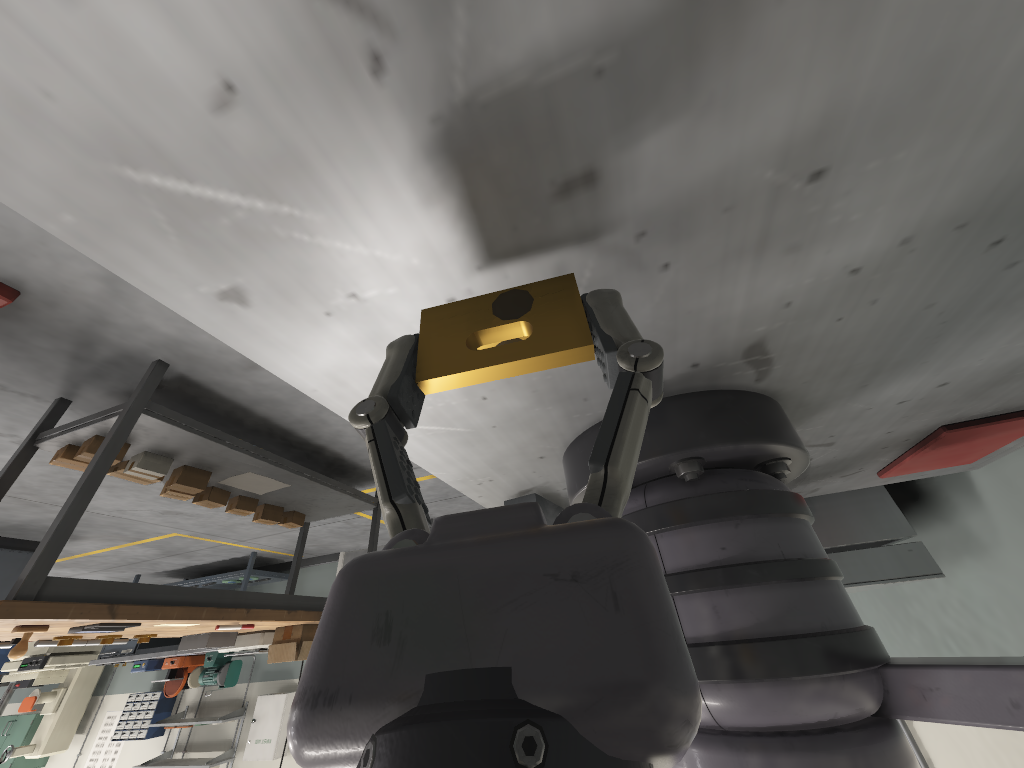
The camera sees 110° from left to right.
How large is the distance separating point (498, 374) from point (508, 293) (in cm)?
3.3

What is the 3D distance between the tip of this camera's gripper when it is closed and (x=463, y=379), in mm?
18

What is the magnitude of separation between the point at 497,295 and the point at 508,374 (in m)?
0.03

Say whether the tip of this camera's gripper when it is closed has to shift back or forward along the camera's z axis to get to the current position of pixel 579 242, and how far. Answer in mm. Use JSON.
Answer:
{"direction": "forward", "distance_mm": 34}

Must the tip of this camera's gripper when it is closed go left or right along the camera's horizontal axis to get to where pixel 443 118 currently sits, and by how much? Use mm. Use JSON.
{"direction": "left", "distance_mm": 19}

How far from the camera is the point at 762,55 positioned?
0.11 m

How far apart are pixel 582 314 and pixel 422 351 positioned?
5.7 centimetres

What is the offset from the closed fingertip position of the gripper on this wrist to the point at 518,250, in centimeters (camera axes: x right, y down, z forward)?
(0.6, -4.7, 3.4)

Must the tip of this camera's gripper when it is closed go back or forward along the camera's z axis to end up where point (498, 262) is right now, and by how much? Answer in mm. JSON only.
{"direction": "forward", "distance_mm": 39}

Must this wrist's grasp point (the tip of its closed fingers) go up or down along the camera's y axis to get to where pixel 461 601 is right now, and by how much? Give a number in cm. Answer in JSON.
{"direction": "down", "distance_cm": 4.4}

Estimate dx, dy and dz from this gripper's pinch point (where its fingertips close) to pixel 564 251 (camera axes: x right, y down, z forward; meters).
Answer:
(0.027, -0.048, 0.037)

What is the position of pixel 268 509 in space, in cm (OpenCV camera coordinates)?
(-145.2, 74.8, 216.8)

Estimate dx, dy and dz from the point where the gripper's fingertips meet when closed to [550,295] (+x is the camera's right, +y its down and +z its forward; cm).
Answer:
(1.7, -1.9, 0.1)

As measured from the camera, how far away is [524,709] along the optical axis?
4.1cm

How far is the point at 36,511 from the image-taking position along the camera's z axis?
254.2 centimetres

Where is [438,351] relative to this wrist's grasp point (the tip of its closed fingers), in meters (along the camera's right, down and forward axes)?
(-0.023, 0.001, -0.001)

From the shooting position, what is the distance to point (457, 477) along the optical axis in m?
0.38

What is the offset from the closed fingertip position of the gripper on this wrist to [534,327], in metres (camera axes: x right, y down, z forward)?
(0.011, -0.006, -0.005)

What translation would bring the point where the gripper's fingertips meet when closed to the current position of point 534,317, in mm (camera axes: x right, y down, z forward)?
(11, -10, -3)

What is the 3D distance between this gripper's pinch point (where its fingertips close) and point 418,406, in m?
0.04
